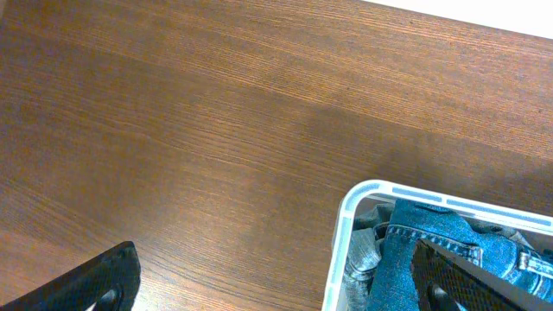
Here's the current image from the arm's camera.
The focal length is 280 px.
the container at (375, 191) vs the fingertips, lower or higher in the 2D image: higher
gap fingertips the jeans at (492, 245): 22.4 centimeters
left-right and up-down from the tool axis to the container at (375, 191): right 7.8 centimeters, then down 4.9 centimeters
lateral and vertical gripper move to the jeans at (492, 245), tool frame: right 17.7 centimeters, then down 9.3 centimeters
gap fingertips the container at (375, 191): 14.7 centimeters
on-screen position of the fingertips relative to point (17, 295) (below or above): above
